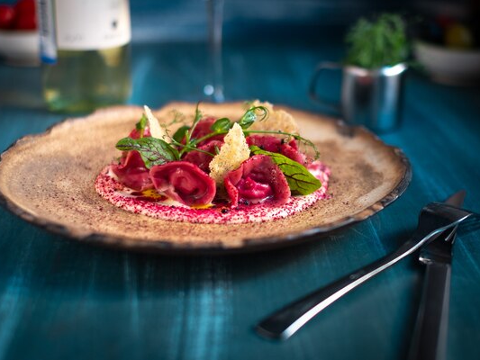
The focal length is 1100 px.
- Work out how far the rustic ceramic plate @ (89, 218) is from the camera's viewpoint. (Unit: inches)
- Measured from the camera, the rustic ceramic plate @ (89, 218) is 27.6 in away.
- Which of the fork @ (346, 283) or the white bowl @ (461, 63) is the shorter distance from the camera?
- Checking the fork @ (346, 283) against the white bowl @ (461, 63), the one with less depth is the fork.
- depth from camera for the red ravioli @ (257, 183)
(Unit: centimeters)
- From the viewpoint of this photo, the red ravioli @ (257, 183) is 73.8 cm away.
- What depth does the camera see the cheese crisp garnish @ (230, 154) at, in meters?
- The cheese crisp garnish @ (230, 154) lies at roughly 0.735 m from the camera.
